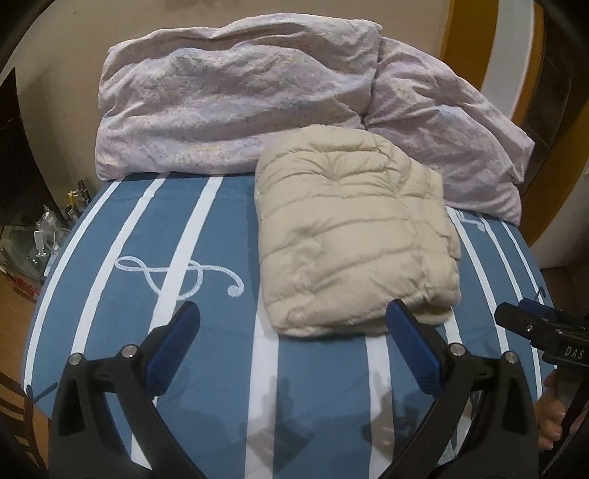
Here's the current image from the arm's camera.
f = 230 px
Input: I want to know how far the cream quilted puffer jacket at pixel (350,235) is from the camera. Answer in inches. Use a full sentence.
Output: Measured from the camera, the cream quilted puffer jacket at pixel (350,235) is 8.9in away.
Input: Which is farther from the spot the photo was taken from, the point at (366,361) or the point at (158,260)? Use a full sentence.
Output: Depth comparison of the point at (366,361) and the point at (158,260): the farther is the point at (158,260).
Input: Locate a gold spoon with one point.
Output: I don't see any gold spoon in this image.
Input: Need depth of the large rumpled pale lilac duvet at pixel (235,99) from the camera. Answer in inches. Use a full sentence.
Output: The large rumpled pale lilac duvet at pixel (235,99) is at a depth of 13.7in.
